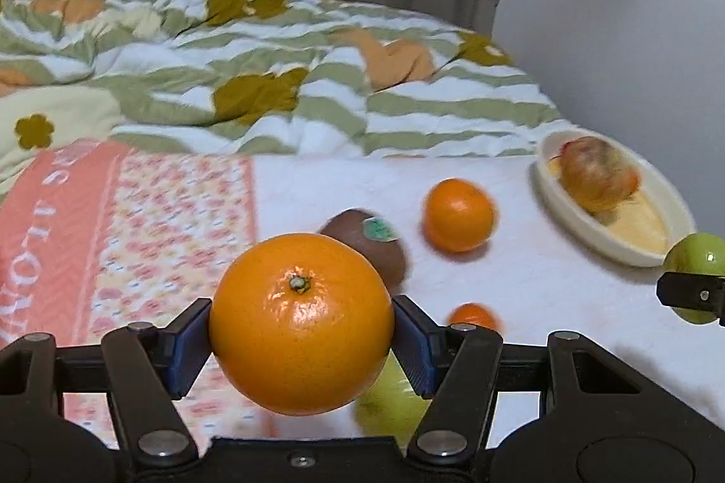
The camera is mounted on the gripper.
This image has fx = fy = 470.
**Question:** Which way does the bowl at pixel (663, 197) have to go in the picture to reach the large orange at pixel (302, 320)? Up or down?
**Answer:** down

**Question:** which direction does the bowl at pixel (663, 197) need to be dragged to reach the large orange at pixel (302, 320), right or left?
**Answer:** left

**Question:** Against the bowl at pixel (663, 197), is the large orange at pixel (302, 320) farther from or nearer to the camera? Reply farther or closer.
**Answer:** closer

**Question:** Can you confirm whether the large orange at pixel (302, 320) is wider than 0.08 m? Answer yes or no.
**Answer:** no

